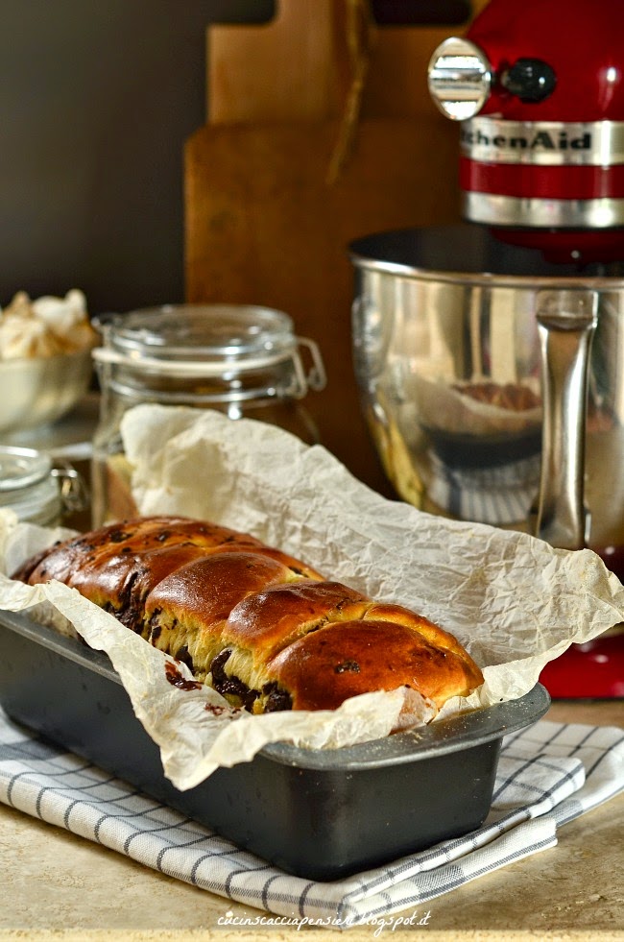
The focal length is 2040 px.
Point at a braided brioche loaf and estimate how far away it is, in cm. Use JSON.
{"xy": [255, 616], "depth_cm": 86.6}
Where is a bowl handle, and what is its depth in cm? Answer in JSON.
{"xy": [564, 413], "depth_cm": 97.8}
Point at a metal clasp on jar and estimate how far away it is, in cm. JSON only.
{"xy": [314, 371], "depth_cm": 117.2}
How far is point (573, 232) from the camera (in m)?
1.000
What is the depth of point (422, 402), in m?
1.038
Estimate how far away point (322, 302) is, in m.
1.306
